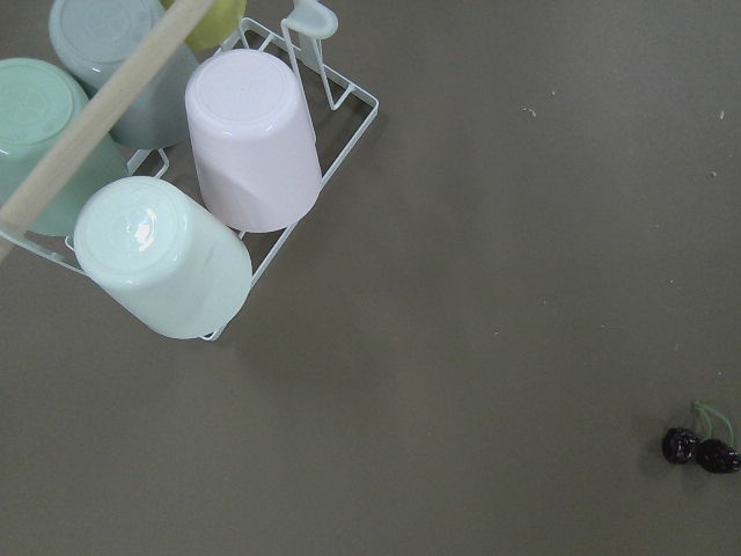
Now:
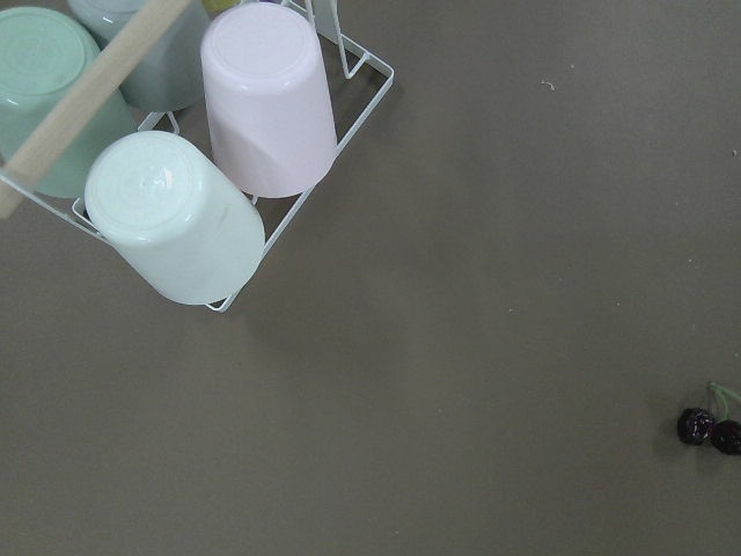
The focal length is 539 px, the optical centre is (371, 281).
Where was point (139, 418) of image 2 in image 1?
[133, 447]
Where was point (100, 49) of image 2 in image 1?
[88, 97]
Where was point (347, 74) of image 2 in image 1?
[333, 106]
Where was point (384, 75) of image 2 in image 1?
[369, 105]
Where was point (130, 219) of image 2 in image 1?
[117, 263]
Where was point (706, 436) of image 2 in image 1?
[690, 455]
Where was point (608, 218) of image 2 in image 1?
[590, 241]
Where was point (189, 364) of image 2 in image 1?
[181, 392]
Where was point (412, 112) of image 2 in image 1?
[397, 141]
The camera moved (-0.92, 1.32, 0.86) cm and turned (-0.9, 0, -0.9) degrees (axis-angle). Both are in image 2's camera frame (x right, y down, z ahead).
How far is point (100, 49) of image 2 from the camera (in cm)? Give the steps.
Same point in image 1: (88, 97)
Lens distortion: small
Without the rotation = (88, 97) rotated by (0.9, 0, 0.9) degrees = (89, 83)
Parallax in y = 83 - 49 = 34 px
Pixels from centre = 83 - 281 = -198 px
Depth = (focal length × move down - pixels from centre × move ahead) / parallax = (539 × 1.32 - (-198) × 0.86) / 34 = (711.48 - (-170.28)) / 34 = 881.76 / 34 = 25.9 cm
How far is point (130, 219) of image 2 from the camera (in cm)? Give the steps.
Same point in image 1: (117, 263)
Lens distortion: small
Without the rotation = (117, 263) rotated by (0.9, 0, 0.9) degrees = (117, 251)
Parallax in y = 251 - 219 = 32 px
Pixels from centre = 251 - 281 = -30 px
Depth = (focal length × move down - pixels from centre × move ahead) / parallax = (539 × 1.32 - (-30) × 0.86) / 32 = (711.48 - (-25.8)) / 32 = 737.28 / 32 = 23.0 cm
